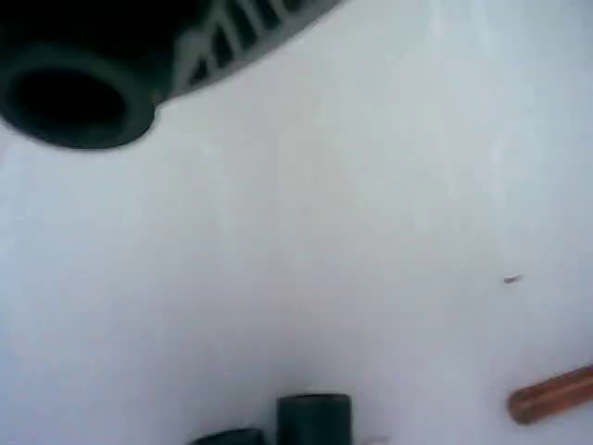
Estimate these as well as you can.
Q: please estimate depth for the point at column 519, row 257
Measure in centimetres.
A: Roughly 21.3cm
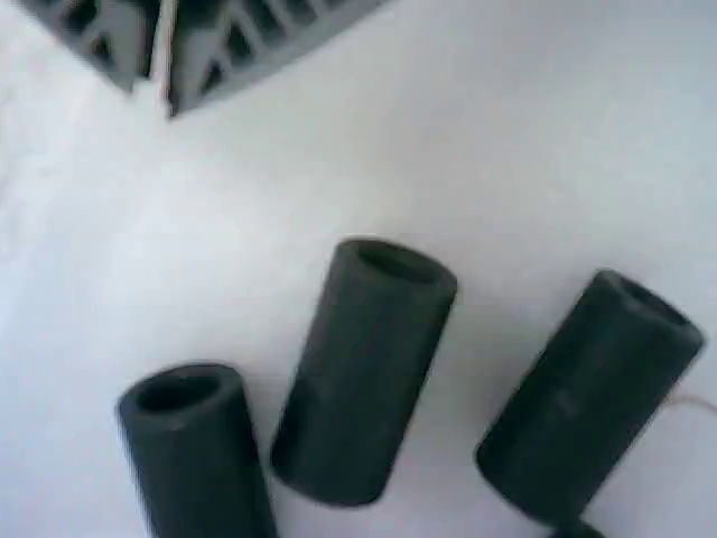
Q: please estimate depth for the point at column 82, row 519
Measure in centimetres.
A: Roughly 14.5cm
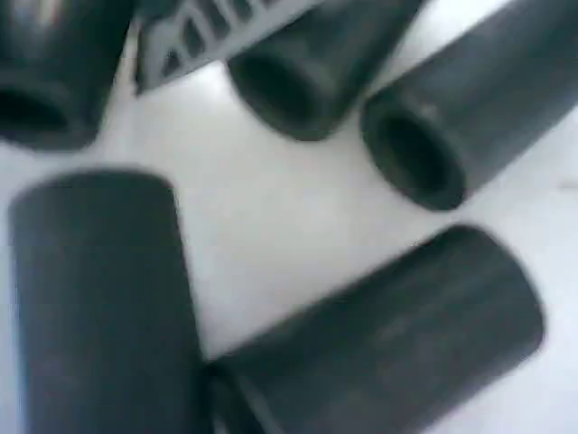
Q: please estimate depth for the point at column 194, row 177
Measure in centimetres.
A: Roughly 14.5cm
